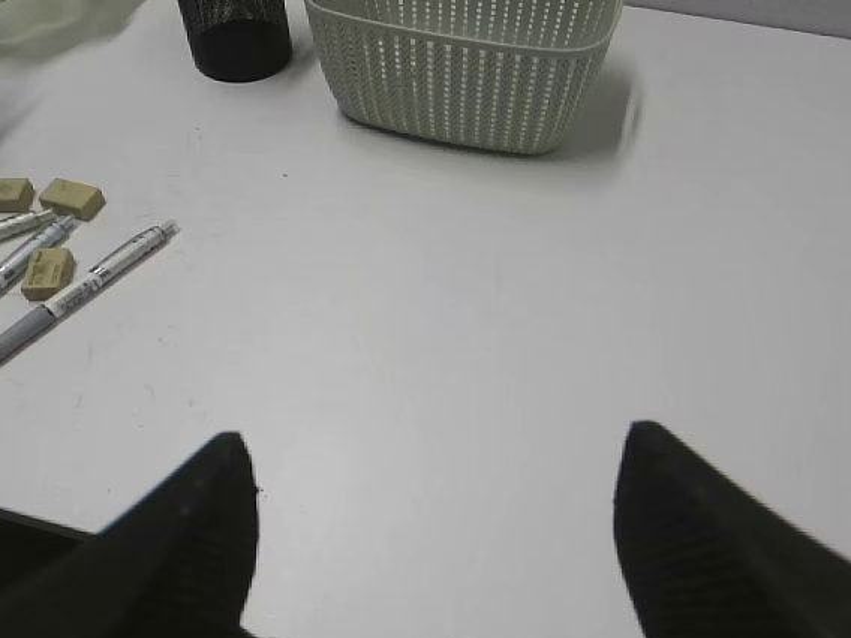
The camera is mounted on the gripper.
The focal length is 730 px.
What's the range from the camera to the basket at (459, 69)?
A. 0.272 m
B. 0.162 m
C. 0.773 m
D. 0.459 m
D
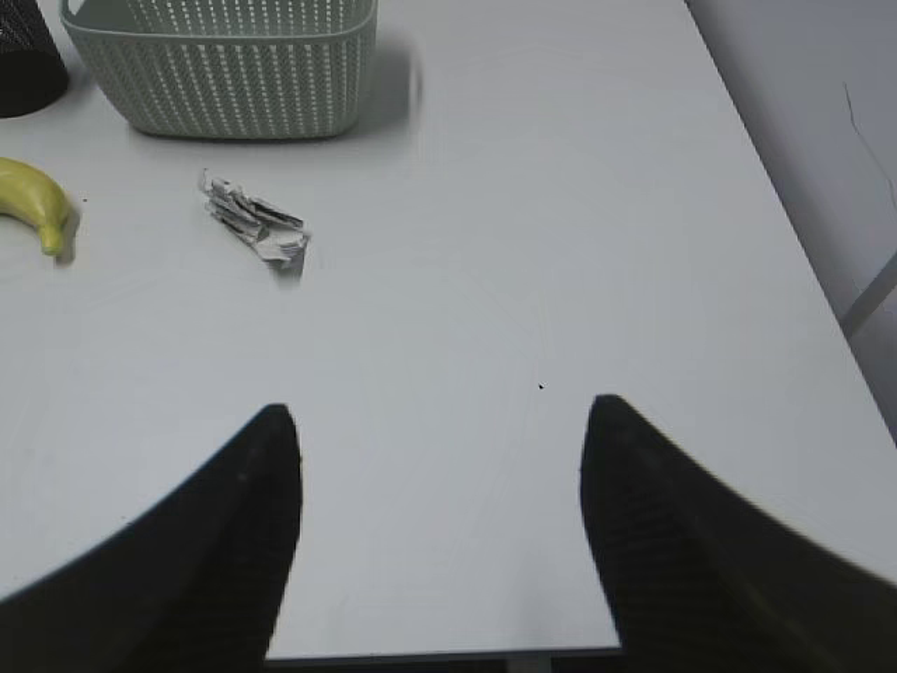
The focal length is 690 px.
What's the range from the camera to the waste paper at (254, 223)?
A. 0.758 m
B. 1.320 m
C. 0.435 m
C
